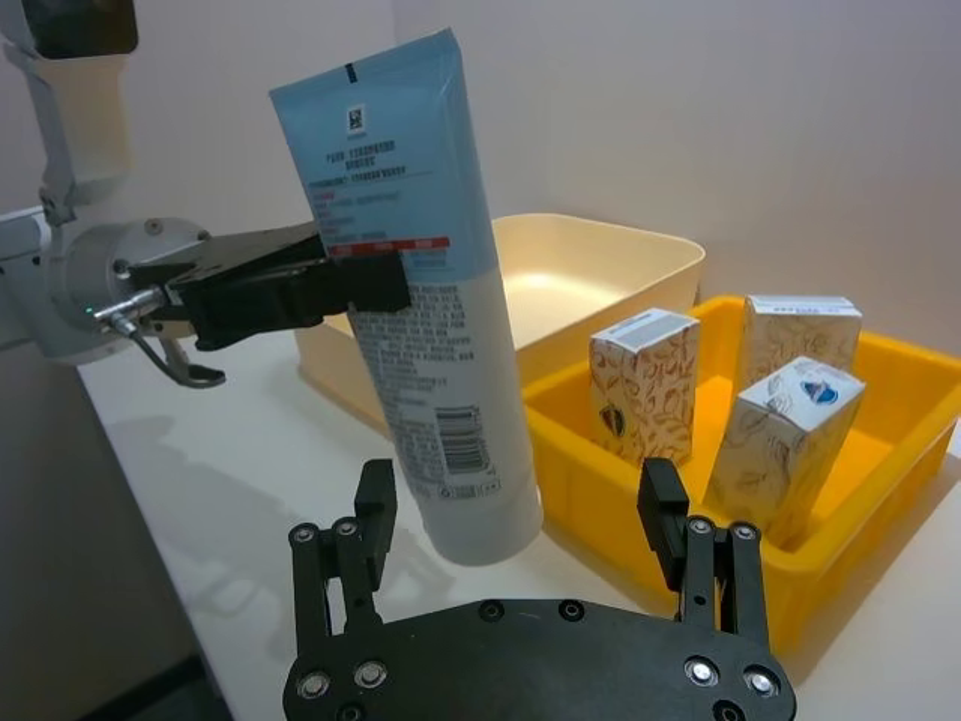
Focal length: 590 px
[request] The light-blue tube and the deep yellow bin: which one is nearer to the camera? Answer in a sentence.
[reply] In the comparison between the light-blue tube and the deep yellow bin, the closer to the camera is the light-blue tube.
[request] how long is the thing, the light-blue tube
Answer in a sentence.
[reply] The physical length of the light-blue tube comes to roughly 17.1 centimetres.
